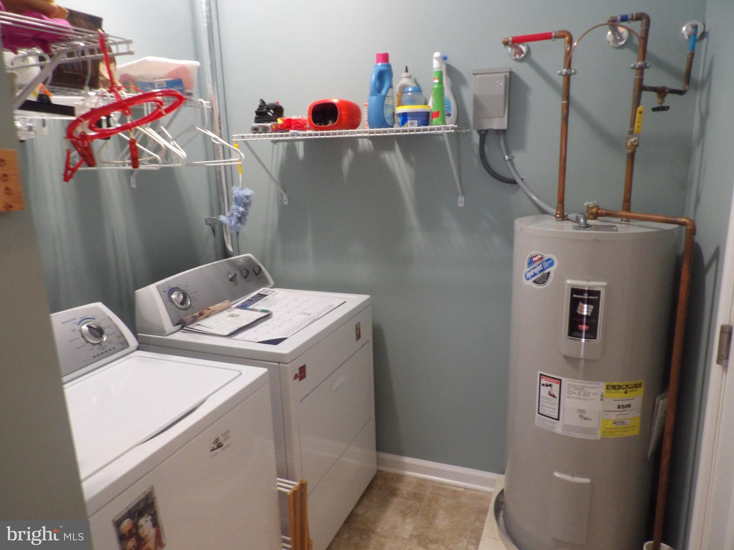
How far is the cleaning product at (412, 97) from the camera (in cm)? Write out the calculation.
Opposite edges: (401, 99), (426, 99)
Real size ≈ 9.2 cm
Size in pixels = 426 − 401 = 25 px
Focal length ≈ 510 px
Distance = focal length × real size ÷ size in pixels = 510 × 9.2 ÷ 25 = 187.7 cm
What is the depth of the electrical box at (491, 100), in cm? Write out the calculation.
Opposite edges: (491, 69), (491, 130)
Real size ≈ 23.9 cm
Size in pixels = 130 − 69 = 61 px
Distance = focal length × real size ÷ size in pixels = 510 × 23.9 ÷ 61 = 199.8 cm
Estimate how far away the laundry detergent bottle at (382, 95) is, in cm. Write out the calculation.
Opposite edges: (381, 52), (380, 128)
Real size ≈ 28.7 cm
Size in pixels = √((381 − 380)² + (128 − 52)²) = 76 px
Distance = focal length × real size ÷ size in pixels = 510 × 28.7 ÷ 76 = 192.6 cm
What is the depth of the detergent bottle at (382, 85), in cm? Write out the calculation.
Opposite edges: (381, 52), (380, 128)
Real size ≈ 28.6 cm
Size in pixels = √((381 − 380)² + (128 − 52)²) = 76 px
Distance = focal length × real size ÷ size in pixels = 510 × 28.6 ÷ 76 = 191.9 cm
